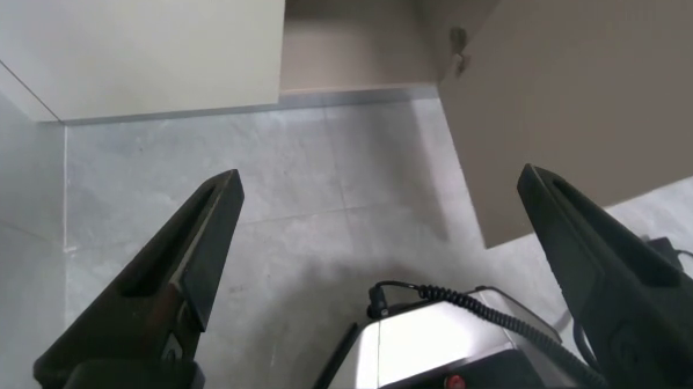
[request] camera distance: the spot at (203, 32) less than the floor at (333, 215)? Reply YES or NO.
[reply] YES
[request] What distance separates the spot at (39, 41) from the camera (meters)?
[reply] 0.452 m
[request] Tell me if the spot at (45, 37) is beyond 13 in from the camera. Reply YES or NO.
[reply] YES
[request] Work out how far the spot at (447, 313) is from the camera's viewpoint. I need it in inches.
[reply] 22.7 in
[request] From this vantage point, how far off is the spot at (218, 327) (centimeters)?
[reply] 70.1 cm
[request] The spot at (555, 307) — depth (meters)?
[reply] 0.880 m
